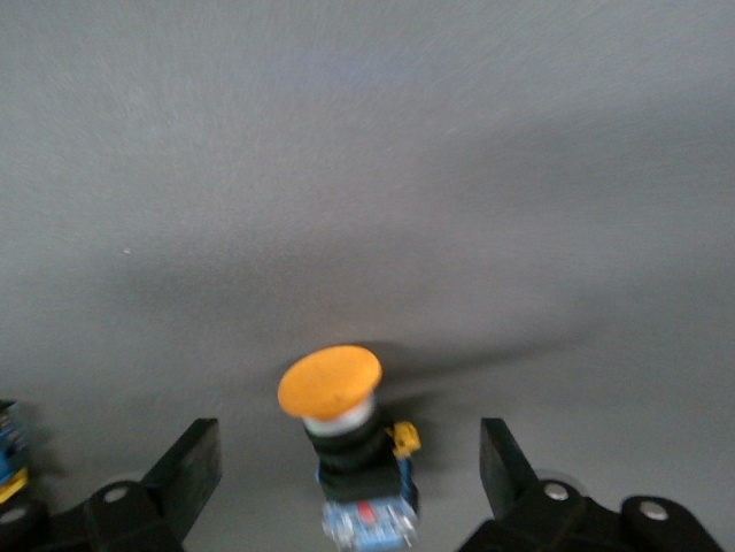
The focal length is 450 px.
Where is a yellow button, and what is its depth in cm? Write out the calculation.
Location: (335, 378)
Opposite edges: (284, 409), (375, 355)
Span in the image = √((375 - 284)² + (409 - 355)²) = 106 px
True span ≈ 4.0 cm
Distance from the camera = focal length · true span / span in the image = 450 · 4.0 / 106 = 17.0 cm
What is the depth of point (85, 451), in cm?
21.1
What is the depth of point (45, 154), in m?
0.167
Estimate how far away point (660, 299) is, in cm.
16.8
